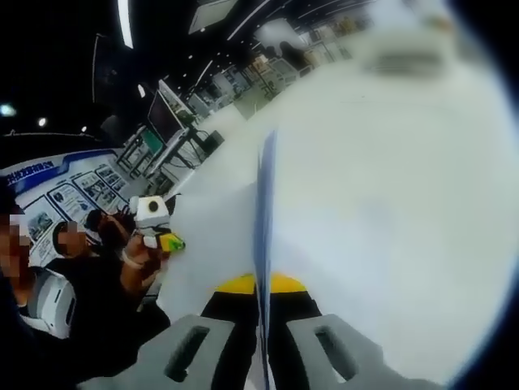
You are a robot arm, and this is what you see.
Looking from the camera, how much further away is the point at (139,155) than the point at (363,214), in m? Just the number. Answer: 3.953
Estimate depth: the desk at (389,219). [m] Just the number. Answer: 0.130
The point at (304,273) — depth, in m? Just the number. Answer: 0.153
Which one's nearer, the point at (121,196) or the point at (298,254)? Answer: point at (298,254)
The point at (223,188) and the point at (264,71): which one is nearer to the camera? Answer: point at (223,188)
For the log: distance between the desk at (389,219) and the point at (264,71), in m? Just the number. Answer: 4.767
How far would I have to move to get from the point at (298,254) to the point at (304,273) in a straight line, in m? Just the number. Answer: 0.023
